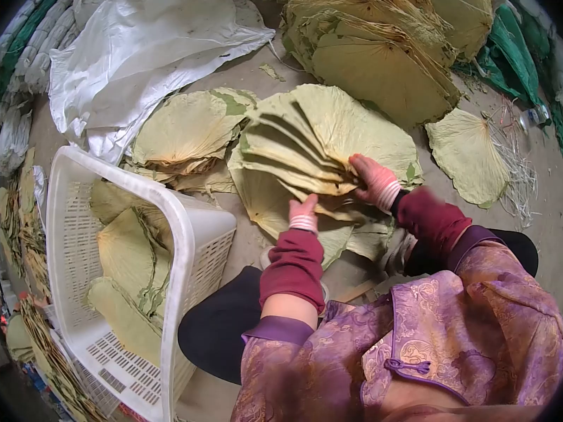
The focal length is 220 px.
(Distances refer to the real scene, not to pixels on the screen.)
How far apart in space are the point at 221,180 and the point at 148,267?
0.35 m

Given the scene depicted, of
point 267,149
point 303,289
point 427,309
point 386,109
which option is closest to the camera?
point 427,309

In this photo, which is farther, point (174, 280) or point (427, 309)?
point (174, 280)

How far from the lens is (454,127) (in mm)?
539

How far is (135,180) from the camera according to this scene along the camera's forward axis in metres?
0.29

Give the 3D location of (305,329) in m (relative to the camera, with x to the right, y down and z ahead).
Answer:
(0.035, 0.173, 0.283)

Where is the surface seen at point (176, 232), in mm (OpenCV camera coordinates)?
(-151, 31, 286)

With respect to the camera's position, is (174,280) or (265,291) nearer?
(174,280)

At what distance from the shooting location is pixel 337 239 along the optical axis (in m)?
0.57

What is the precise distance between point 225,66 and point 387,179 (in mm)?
683

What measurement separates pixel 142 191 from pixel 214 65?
0.64 meters

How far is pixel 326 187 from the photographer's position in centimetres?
49.9

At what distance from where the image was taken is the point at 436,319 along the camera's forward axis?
166mm

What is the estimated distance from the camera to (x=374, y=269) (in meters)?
0.60

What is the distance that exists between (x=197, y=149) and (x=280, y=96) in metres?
0.29

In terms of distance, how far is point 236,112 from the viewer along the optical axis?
58.5cm

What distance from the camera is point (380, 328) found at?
204 mm

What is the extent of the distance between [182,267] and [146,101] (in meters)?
0.73

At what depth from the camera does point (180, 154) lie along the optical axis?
587 mm

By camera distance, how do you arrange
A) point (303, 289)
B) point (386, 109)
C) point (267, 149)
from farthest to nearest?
point (386, 109)
point (267, 149)
point (303, 289)

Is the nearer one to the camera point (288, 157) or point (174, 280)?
point (174, 280)

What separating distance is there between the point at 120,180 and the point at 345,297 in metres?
0.67

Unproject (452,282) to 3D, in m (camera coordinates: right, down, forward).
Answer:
(0.220, 0.094, 0.205)
